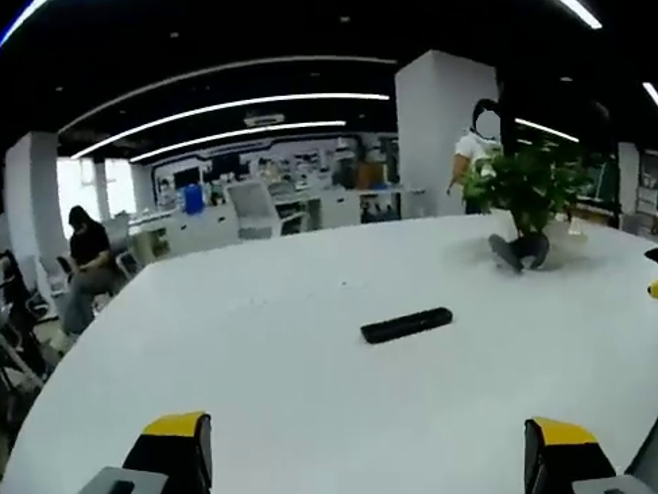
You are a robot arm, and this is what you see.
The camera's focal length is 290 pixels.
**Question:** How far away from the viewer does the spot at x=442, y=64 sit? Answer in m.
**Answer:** Approximately 2.512m.

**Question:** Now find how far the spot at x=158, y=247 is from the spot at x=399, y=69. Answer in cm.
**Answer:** ~362.3cm

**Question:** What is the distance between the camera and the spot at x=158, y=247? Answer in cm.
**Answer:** It's about 247.7cm away.

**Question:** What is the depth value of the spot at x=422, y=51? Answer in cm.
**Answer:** The depth is 277.4cm.

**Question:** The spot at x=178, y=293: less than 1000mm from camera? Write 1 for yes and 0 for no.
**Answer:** 1

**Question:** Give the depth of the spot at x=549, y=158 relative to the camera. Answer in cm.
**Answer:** That's 56.8cm.

